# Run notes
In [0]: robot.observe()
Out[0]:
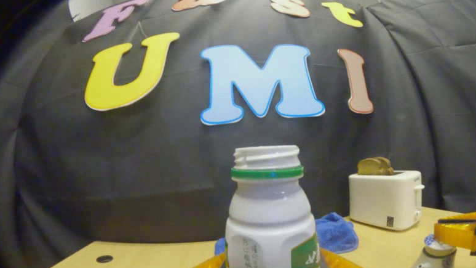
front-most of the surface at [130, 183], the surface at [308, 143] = surface at [130, 183]
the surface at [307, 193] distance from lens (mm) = 575
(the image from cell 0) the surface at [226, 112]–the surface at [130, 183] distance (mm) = 368
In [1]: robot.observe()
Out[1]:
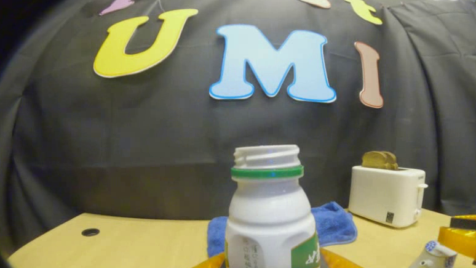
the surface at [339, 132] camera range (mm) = 593
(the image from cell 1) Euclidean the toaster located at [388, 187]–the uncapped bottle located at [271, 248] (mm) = 510
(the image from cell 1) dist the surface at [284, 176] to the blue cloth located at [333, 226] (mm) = 417
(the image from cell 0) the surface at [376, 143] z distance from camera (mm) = 653
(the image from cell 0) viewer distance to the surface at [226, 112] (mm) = 572
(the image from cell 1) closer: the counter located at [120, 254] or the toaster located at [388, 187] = counter
